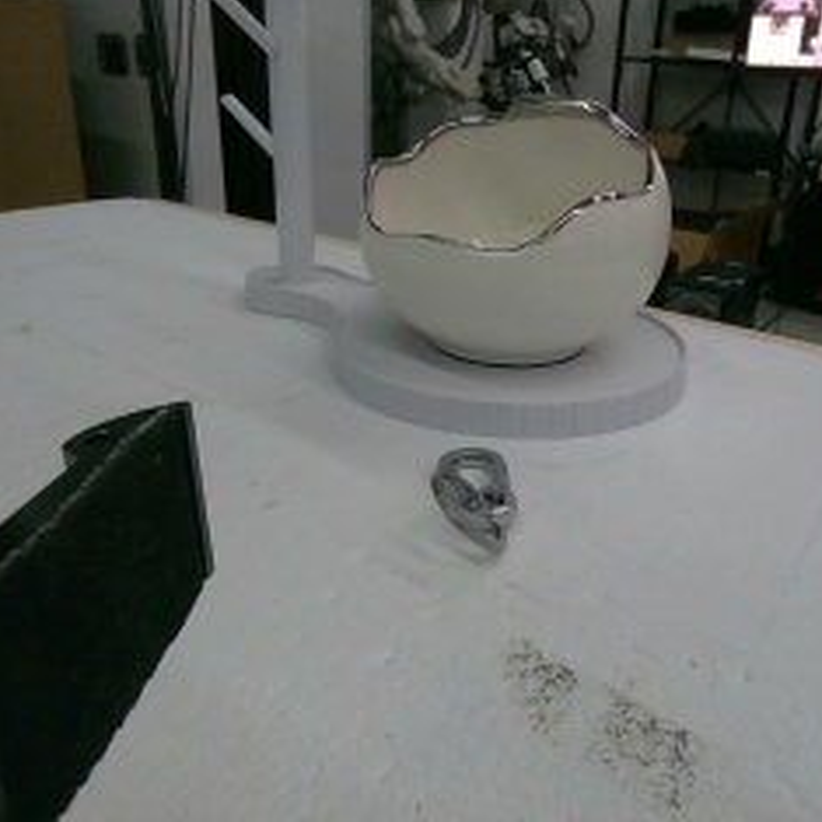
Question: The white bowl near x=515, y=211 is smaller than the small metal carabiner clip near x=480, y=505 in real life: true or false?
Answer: false

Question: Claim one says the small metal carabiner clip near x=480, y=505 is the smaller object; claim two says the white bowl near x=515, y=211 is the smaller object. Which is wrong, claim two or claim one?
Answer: claim two

